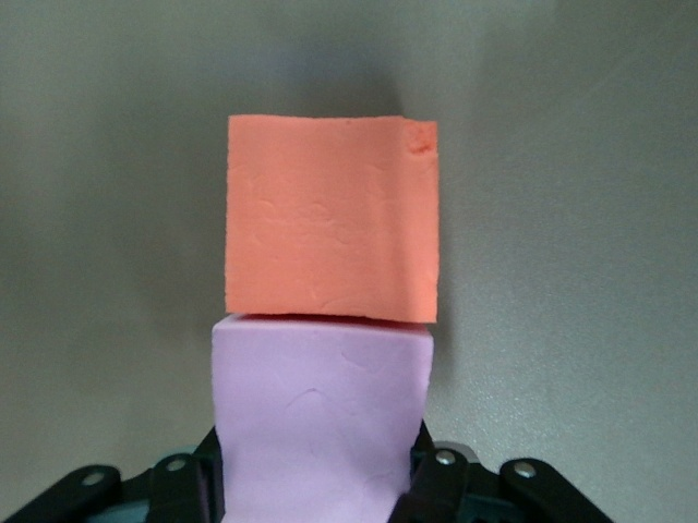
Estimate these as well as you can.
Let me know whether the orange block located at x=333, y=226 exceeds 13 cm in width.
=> No
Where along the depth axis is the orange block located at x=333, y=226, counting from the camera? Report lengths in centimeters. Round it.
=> 12
